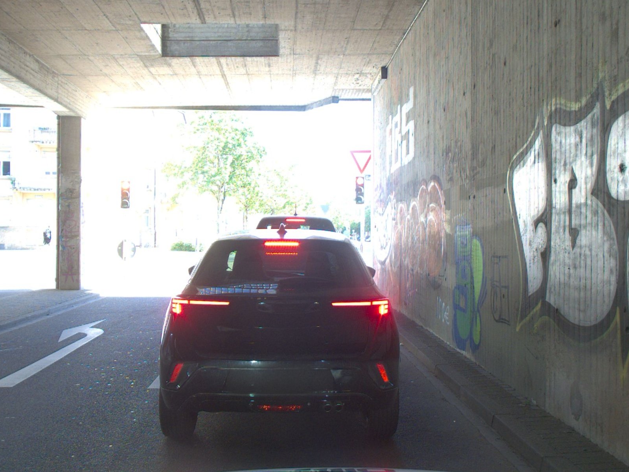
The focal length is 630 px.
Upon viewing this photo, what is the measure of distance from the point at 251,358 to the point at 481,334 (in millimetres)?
3788

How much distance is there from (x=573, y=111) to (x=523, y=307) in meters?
1.84

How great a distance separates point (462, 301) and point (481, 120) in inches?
84.8

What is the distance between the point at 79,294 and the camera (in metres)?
14.3

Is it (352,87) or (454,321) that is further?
(352,87)

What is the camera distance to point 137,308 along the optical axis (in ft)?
41.8

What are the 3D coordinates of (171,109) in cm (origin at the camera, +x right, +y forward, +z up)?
(-394, 1747, 331)

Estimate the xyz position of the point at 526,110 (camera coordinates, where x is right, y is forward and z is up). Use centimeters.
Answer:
(197, 591, 111)

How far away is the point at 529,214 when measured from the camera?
18.8 ft

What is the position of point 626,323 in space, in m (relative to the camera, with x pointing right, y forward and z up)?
(2.03, 4.16, -0.54)

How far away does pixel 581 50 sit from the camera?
478 cm

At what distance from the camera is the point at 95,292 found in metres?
15.1

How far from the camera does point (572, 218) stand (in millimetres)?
4990

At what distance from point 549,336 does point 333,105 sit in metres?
12.2

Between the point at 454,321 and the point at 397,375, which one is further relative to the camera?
the point at 454,321

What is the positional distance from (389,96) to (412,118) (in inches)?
104

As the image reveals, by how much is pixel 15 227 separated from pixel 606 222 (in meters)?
48.8

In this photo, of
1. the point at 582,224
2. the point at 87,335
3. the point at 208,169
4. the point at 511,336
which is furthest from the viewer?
the point at 208,169

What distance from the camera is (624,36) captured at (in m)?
4.19

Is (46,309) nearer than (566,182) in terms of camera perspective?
No

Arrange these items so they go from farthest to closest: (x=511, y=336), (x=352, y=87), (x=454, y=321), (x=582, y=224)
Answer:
(x=352, y=87), (x=454, y=321), (x=511, y=336), (x=582, y=224)

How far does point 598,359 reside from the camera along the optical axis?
4.53 meters

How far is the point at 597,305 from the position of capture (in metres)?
4.56
